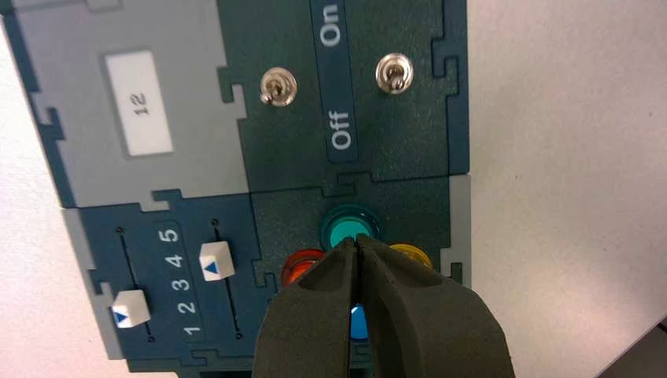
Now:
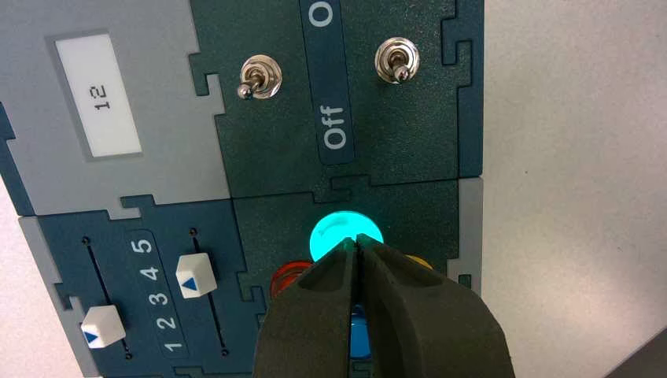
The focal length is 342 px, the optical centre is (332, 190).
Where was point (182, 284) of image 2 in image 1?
[205, 268]
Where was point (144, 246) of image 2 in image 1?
[170, 236]
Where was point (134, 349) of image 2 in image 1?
[156, 332]
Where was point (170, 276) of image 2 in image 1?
[192, 263]
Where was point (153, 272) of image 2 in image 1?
[178, 259]
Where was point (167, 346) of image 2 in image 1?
[187, 330]
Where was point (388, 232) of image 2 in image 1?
[387, 223]
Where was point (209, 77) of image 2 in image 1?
[234, 87]
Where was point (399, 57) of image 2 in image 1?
[396, 70]
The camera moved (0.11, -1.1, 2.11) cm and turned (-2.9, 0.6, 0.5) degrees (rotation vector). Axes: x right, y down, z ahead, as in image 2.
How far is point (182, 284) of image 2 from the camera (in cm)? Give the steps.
Match in image 1: (205, 268)
Lens distortion: small
With the camera's turn undone = (205, 268) rotated by (2.9, -0.6, -0.5) degrees = (203, 251)
Shift in y = 251 - 284 = -33 px
Pixels from centre = 251 - 190 = 61 px
Depth = (focal length * move down - pixels from centre * move ahead) / shift = (342 * (-1.1) - 61 * 2.11) / (-33) = (-376.2 - 128.71) / (-33) = -504.91 / (-33) = 15.3 cm
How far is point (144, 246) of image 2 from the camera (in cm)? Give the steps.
Match in image 1: (170, 236)
Lens distortion: small
With the camera's turn undone = (170, 236) rotated by (2.9, -0.6, -0.5) degrees = (167, 220)
Shift in y = 220 - 246 = -26 px
Pixels from centre = 220 - 190 = 30 px
Depth = (focal length * move down - pixels from centre * move ahead) / shift = (342 * (-1.1) - 30 * 2.11) / (-26) = (-376.2 - 63.3) / (-26) = -439.5 / (-26) = 16.9 cm
